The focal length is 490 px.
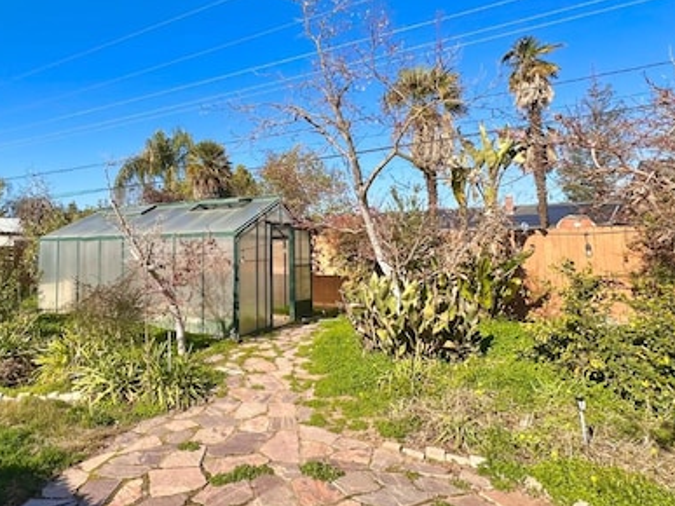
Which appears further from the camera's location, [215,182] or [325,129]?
[215,182]

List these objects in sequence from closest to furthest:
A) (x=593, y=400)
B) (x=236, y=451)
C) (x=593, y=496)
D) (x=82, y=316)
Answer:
(x=593, y=496)
(x=236, y=451)
(x=593, y=400)
(x=82, y=316)

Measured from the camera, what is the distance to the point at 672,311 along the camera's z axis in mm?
6776

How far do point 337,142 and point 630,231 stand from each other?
5.25 meters

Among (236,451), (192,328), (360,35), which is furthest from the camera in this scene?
(192,328)

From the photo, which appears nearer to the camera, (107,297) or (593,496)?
(593,496)

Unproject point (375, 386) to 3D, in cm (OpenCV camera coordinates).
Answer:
(37, 148, 582)

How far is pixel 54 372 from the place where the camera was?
5.71 m

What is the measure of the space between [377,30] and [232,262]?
4642mm

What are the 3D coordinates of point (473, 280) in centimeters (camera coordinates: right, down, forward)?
(228, 44, 922)

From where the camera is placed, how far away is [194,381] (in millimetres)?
5709

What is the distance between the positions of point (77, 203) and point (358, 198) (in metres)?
15.1

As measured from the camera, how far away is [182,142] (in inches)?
766

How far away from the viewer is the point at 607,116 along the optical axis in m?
6.48

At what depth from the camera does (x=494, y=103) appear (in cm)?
883

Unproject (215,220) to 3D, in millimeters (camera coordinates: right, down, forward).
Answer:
(-2487, -655, 9551)

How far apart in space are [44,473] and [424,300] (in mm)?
5105

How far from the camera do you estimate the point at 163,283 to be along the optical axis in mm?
6885

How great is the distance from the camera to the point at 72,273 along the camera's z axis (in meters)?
11.0

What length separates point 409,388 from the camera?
5.53 m

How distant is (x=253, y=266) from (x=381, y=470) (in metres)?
6.01

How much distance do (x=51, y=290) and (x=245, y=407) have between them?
8.65 meters

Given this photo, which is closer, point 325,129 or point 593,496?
point 593,496
